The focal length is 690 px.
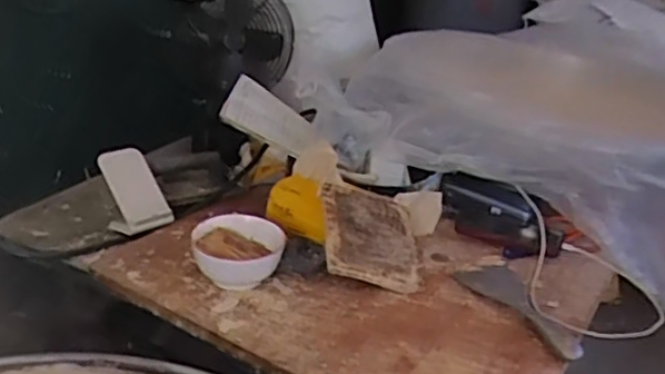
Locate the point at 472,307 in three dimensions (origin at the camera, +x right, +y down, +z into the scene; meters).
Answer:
(0.180, 0.155, 0.890)

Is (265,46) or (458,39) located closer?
(265,46)

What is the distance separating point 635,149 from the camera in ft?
3.18

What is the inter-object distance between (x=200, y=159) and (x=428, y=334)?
49.9 cm

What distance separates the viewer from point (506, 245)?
3.385 feet

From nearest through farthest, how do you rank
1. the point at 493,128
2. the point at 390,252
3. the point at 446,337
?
the point at 446,337 → the point at 390,252 → the point at 493,128

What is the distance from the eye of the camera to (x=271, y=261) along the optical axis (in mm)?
877

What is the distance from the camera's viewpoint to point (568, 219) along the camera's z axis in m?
1.06

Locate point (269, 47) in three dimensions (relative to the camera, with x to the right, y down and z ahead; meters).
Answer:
(-0.115, -0.256, 1.271)

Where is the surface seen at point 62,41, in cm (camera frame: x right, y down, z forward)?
(-44.4, -23.9, 113.9)

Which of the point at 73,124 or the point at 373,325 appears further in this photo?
the point at 73,124

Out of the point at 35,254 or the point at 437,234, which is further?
the point at 437,234

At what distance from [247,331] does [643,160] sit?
0.59 meters

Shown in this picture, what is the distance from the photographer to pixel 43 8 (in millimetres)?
1087

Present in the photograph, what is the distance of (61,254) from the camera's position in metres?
0.97

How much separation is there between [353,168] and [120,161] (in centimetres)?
35.3

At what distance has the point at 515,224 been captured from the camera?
1.08 meters

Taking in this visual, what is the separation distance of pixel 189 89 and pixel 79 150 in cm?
23.0

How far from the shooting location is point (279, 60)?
135.0 cm

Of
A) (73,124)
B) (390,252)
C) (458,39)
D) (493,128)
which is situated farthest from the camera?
(458,39)

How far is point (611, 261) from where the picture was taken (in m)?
1.02

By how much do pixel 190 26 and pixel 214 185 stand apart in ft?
0.93

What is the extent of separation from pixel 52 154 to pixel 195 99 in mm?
267
